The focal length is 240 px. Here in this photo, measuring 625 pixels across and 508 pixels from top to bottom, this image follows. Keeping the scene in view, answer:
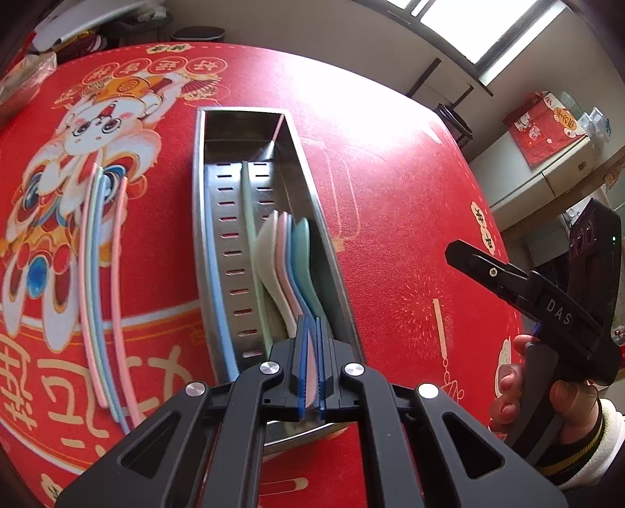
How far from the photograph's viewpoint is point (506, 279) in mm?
101

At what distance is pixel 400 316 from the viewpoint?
0.734 feet

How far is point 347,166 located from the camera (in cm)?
27.7

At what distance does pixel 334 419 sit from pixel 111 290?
0.177 metres

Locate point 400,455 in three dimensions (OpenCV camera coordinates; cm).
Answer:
(2.2, 4.7, 4.0)

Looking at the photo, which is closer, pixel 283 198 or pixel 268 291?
pixel 268 291

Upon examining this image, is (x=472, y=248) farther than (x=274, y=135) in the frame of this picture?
No

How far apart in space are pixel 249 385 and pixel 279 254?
0.342ft

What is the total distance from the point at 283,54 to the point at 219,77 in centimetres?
20.2

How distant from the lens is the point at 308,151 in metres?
0.263

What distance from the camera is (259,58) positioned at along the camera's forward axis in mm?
330

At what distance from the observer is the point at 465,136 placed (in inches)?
36.96

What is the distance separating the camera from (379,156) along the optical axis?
31.4 cm

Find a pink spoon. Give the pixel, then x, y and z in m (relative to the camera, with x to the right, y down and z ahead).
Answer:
[281, 250], at (-0.020, -0.007, 0.163)

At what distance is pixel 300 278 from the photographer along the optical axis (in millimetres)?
168

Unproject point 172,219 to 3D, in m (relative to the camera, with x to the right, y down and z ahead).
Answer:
(-0.116, -0.034, 0.176)

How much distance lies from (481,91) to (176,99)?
1.745 metres

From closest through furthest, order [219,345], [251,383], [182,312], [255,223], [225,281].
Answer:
[251,383], [219,345], [182,312], [225,281], [255,223]

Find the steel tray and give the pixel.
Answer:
[203, 203]
